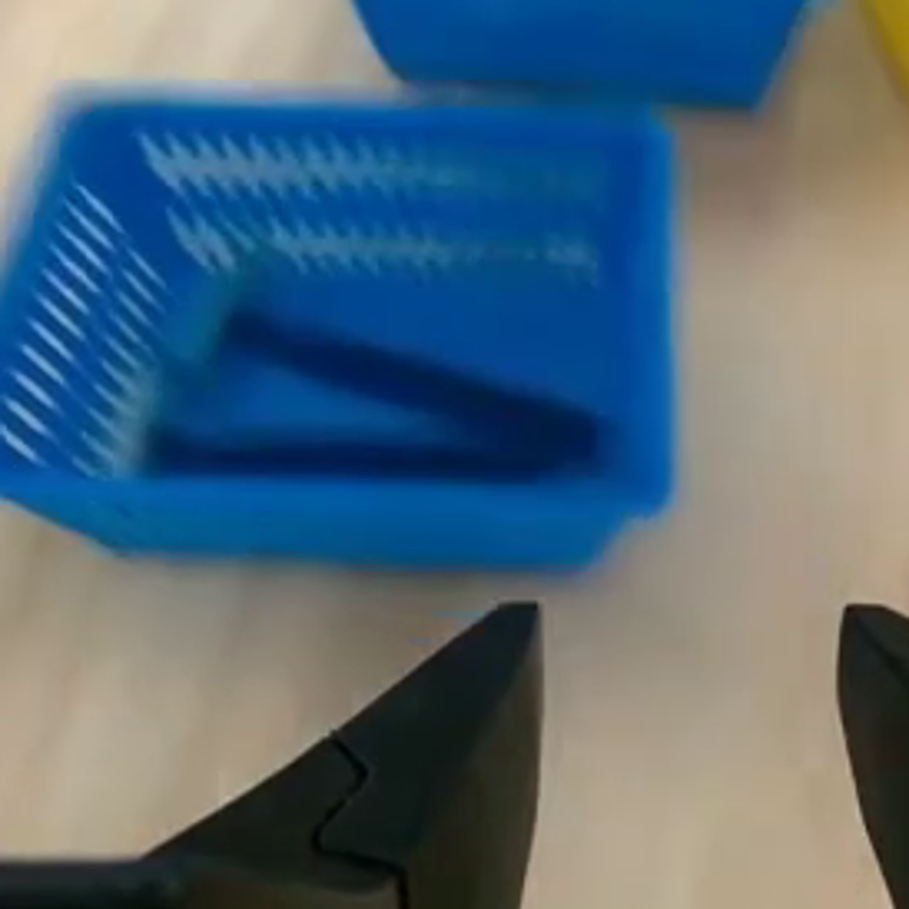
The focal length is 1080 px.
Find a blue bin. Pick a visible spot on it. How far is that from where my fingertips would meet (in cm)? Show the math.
Where the fingertips would meet: at (699, 662), depth ≈ 11.0 cm
Blue bin: at (446, 233), depth ≈ 29.6 cm
Forward = object depth − fingertip depth = 29.6 − 11.0 = 18.6 cm
Right of the fingertips ≈ -5.2 cm
Down from the fingertips ≈ -8.6 cm
Total distance = √(forward² + right² + down²) = √(18.6² + (-5.2)² + (-8.6)²) = 21.1 cm
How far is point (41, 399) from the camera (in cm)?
24.7
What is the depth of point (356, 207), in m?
0.290
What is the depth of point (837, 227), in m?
0.330
